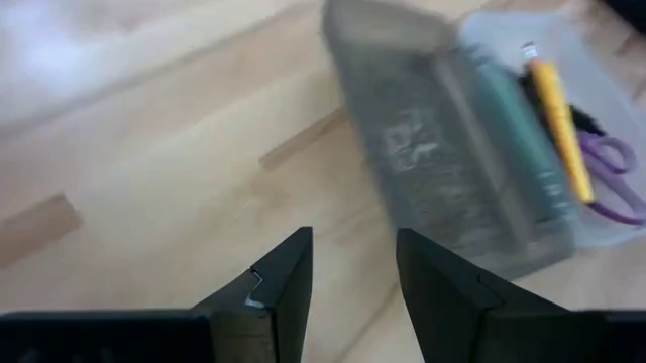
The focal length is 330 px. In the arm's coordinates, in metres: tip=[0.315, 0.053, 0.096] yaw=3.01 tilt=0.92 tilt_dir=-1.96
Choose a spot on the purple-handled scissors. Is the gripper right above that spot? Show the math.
Purple-handled scissors: pixel (604, 169)
Where the gripper would land: (293, 296)
Offset right in the image ≈ 0.278 m
Offset up in the image ≈ 0.120 m
Image right, in the arm's axes = (cos(yaw), sin(yaw)) = (cos(3.01), sin(3.01)) = (-0.991, 0.131)
Image up, in the arm's axes = (-sin(yaw), cos(yaw)) = (-0.131, -0.991)
Move = offset right × image right + offset up × image up = 0.278 × (-0.991, 0.131) + 0.120 × (-0.131, -0.991) = (-0.291, -0.083) m
Goal = tip + move = (0.315, 0.053) + (-0.291, -0.083) = (0.024, -0.030) m
Length of the move = √((-0.291)² + (-0.083)²) = 0.303 m
Lined up (within 0.02 m)? 0.303 ≥ 0.02, so no
